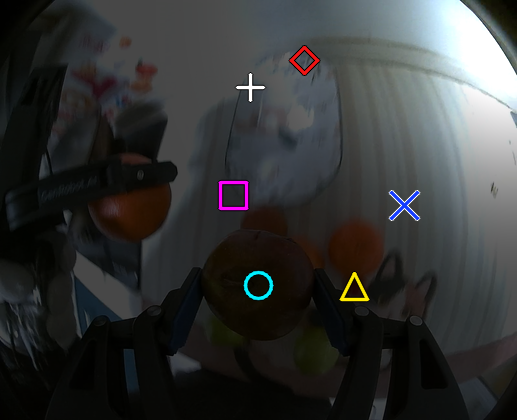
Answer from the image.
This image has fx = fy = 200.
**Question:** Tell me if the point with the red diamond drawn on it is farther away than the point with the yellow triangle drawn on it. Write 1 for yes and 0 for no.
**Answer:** 1

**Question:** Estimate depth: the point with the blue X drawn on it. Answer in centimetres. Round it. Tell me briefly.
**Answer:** Looks like 20 centimetres.

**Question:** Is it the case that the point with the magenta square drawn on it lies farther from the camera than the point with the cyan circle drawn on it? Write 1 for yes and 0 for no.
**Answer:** 1

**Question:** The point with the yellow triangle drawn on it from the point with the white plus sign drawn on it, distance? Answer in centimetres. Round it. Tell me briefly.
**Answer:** Roughly 34 centimetres.

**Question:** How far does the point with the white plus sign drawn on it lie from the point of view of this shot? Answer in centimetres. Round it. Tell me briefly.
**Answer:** Looks like 28 centimetres.

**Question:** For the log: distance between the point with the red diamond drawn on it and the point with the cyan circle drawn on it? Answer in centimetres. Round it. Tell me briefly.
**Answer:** Straight line: 35 centimetres.

